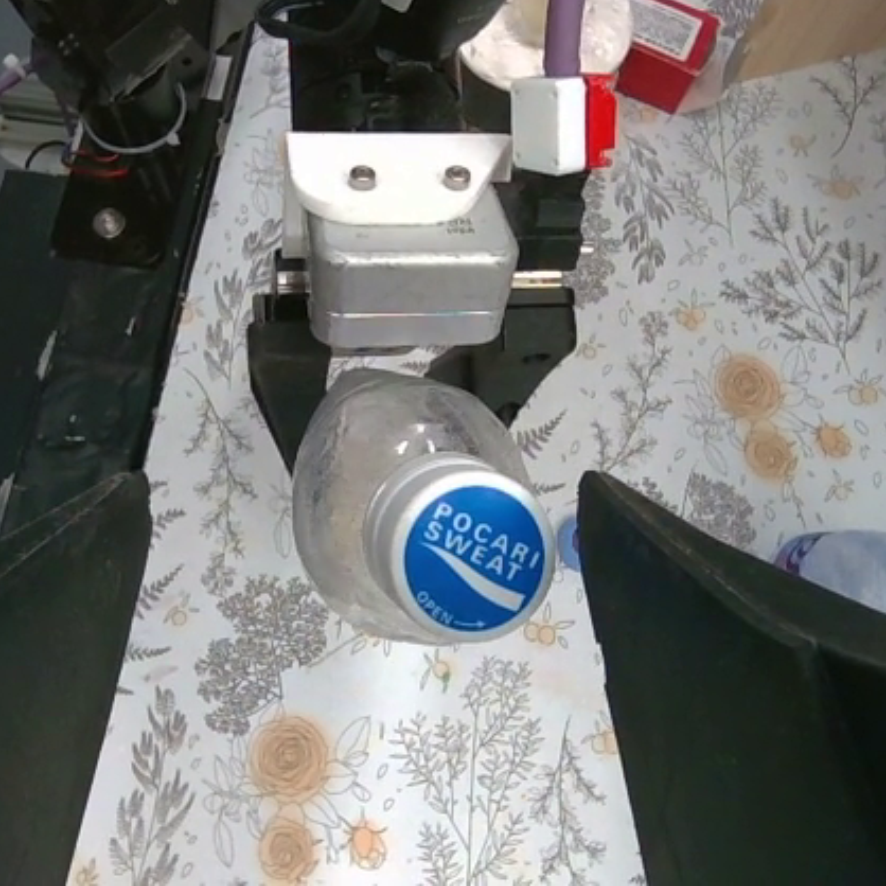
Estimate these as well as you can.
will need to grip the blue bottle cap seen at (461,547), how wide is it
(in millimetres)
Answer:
I'd say 33 mm.
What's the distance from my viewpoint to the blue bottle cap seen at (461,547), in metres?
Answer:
About 0.138 m from the camera.
